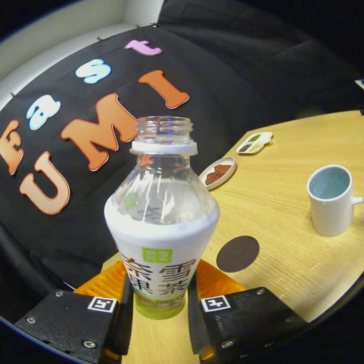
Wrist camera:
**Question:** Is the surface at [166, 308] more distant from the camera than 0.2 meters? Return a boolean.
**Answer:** False

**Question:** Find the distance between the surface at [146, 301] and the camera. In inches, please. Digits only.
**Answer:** 3.8

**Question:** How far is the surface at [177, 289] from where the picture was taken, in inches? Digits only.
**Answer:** 3.6

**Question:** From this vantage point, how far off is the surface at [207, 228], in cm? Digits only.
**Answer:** 7.1

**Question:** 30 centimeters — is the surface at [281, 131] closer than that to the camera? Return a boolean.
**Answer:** False

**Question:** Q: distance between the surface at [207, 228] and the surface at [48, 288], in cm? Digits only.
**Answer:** 98.6

